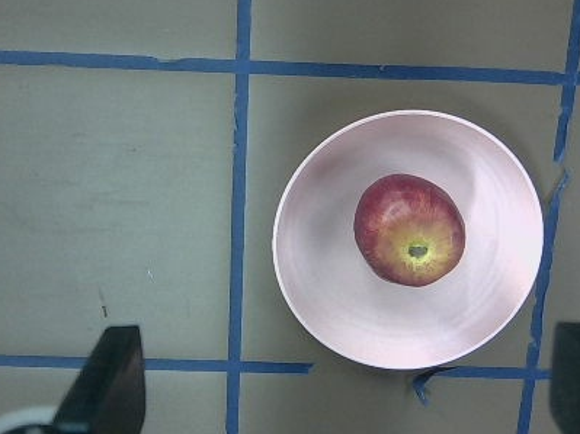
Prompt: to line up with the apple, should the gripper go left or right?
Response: Right

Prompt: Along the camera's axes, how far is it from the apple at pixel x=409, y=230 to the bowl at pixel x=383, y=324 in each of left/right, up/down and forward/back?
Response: Left 0.01 meters, down 0.08 meters, forward 0.08 meters

